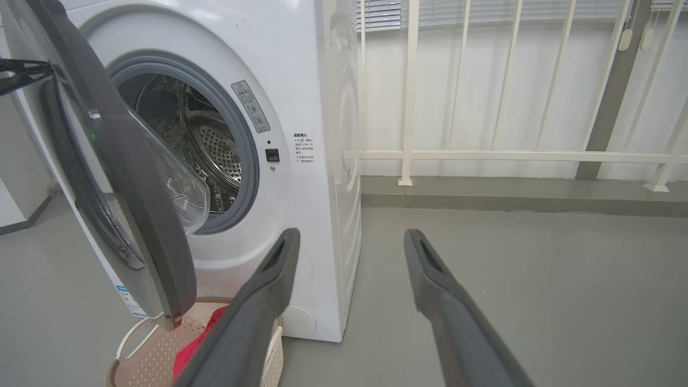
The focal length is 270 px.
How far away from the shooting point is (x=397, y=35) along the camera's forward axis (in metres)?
1.136

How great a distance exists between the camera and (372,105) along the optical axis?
1284 millimetres

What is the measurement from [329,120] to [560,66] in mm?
1187

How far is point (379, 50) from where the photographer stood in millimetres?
1176

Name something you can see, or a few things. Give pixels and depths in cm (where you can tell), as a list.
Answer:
- grey rubber ring [250, 162]
- bulging clear glass bowl [183, 188]
- boxy white washing machine [306, 80]: 36.7 cm
- perforated steel drum [209, 156]: 85.2 cm

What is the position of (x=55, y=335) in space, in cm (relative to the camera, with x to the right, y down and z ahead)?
(-79.6, 33.3, 69.2)

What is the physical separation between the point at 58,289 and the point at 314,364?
37.68 inches

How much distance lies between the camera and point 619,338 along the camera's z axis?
591mm

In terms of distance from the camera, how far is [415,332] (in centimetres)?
65.7

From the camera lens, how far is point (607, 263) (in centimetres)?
84.3

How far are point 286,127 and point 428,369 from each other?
56.6 centimetres

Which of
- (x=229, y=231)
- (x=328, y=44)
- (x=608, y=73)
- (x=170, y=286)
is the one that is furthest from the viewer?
(x=608, y=73)

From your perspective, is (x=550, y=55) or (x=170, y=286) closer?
(x=170, y=286)

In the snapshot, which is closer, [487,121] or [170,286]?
[170,286]

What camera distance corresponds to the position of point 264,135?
43.3 cm

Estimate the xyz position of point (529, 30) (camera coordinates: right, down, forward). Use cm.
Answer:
(76.2, -75.0, 103.1)

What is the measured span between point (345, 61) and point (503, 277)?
2.515 ft

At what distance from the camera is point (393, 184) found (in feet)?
4.488
